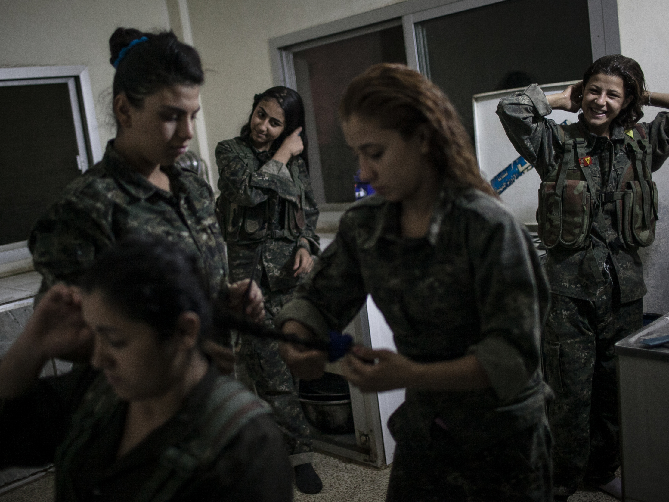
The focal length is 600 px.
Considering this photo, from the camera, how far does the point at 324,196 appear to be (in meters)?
4.07

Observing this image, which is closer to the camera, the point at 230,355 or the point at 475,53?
the point at 230,355

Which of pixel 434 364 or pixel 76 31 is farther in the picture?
pixel 76 31

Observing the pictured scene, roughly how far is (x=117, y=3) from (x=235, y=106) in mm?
975

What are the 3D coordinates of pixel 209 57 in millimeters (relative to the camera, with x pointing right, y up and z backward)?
(-882, 1359, -4224)

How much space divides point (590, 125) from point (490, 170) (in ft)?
2.50

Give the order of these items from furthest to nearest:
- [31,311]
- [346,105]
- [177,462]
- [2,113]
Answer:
[2,113]
[31,311]
[346,105]
[177,462]

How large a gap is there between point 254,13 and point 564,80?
6.67ft

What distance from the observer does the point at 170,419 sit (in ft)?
3.21

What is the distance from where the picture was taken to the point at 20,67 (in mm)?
3416

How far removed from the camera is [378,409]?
103 inches

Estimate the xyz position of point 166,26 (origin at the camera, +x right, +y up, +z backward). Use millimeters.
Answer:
(-1183, 1577, -4224)

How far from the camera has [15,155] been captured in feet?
11.3

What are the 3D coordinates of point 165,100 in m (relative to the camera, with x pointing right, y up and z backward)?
(-0.35, 0.31, -1.25)

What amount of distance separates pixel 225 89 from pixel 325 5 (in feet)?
3.23

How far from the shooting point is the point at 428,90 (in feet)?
3.42

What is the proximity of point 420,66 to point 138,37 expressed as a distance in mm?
2155

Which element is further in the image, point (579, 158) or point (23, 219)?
point (23, 219)

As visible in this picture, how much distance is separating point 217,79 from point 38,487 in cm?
276

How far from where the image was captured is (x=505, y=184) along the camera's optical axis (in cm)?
301

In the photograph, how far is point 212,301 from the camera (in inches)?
42.6

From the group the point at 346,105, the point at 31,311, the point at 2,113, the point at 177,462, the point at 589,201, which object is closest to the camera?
the point at 177,462

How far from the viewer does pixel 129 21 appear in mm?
3939
